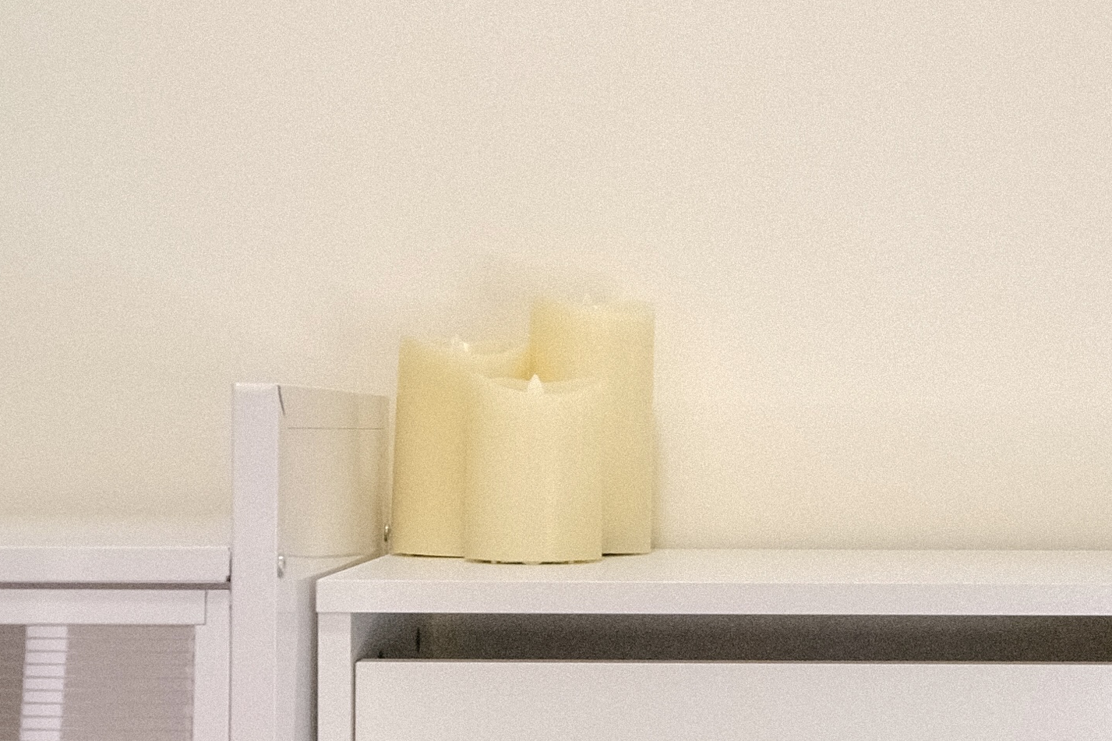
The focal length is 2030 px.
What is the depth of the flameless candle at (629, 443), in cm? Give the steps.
Endpoints: (602, 302), (605, 552)
Real size ≈ 14.8 cm
Apparent size = √((605 - 602)² + (552 - 302)²) = 250 px
Depth = focal length · real size / apparent size = 2030 · 14.8 / 250 = 120.2 cm
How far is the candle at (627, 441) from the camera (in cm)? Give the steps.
Endpoints: (600, 301), (604, 552)
Real size ≈ 14.8 cm
Apparent size = √((604 - 600)² + (552 - 301)²) = 251 px
Depth = focal length · real size / apparent size = 2030 · 14.8 / 251 = 119.7 cm
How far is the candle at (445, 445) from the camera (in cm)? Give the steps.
Endpoints: (462, 339), (451, 557)
Real size ≈ 12.6 cm
Apparent size = √((462 - 451)² + (557 - 339)²) = 218 px
Depth = focal length · real size / apparent size = 2030 · 12.6 / 218 = 117.3 cm
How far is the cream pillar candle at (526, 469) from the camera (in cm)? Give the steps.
Endpoints: (535, 376), (535, 563)
Real size ≈ 10.1 cm
Apparent size = 563 - 376 = 187 px
Depth = focal length · real size / apparent size = 2030 · 10.1 / 187 = 109.6 cm
